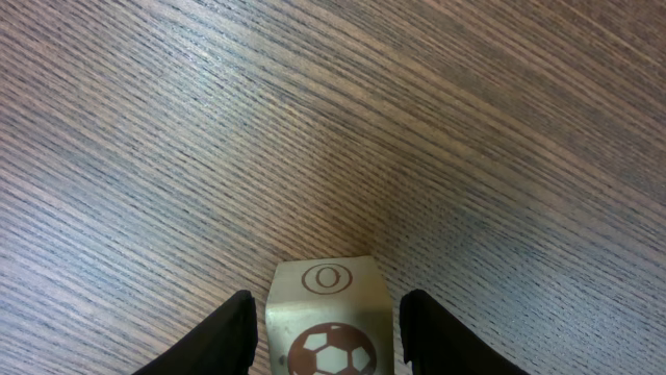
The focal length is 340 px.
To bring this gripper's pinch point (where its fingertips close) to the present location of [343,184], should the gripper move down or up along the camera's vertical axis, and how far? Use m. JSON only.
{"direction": "up", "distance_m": 0.035}

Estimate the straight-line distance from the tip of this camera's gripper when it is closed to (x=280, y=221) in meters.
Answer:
0.030

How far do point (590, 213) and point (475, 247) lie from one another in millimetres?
41

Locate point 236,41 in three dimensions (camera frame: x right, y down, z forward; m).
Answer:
(-0.028, -0.042, 0.096)

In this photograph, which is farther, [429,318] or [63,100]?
[63,100]

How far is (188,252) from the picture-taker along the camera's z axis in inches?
4.23

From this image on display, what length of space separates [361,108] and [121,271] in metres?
0.092

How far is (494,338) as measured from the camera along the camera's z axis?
118mm

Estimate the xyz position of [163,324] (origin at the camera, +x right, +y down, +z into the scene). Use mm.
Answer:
(-57, 45, 112)

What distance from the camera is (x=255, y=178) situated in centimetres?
10.4

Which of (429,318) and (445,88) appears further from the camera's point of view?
(445,88)

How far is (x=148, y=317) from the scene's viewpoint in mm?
111

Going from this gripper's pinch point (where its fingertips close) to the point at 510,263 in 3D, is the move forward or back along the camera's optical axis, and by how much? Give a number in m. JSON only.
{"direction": "forward", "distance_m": 0.018}

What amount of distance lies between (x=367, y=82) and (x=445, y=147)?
0.102 feet

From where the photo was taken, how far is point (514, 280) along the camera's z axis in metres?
0.115

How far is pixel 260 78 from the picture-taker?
98mm

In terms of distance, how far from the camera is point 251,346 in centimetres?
9.1

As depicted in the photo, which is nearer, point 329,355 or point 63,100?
point 329,355

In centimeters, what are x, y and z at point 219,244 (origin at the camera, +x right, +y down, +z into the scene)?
(-3.6, 1.8, 10.7)

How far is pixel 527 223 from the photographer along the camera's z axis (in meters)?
0.111

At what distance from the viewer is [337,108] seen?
0.331 ft

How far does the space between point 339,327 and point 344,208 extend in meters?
0.039

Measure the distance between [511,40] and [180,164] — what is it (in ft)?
0.348

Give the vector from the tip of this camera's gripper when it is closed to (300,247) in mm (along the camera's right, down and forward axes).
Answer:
(-10, -15, 13)

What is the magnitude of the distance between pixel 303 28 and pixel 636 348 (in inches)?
6.34
